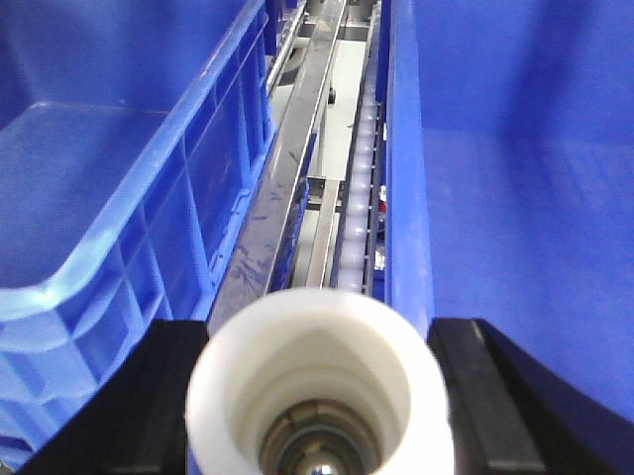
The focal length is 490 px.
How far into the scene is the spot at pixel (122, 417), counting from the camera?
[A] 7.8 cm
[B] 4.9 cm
A

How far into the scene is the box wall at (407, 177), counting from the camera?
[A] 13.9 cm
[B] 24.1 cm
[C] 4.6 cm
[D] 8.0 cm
B

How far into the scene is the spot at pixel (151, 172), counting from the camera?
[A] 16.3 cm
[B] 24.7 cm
B

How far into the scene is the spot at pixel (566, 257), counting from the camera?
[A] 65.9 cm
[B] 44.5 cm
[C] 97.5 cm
B

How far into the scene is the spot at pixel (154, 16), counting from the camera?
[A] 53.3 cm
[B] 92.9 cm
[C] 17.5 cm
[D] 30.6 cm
A

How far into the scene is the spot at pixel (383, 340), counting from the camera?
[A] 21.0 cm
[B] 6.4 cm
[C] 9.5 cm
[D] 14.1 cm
C

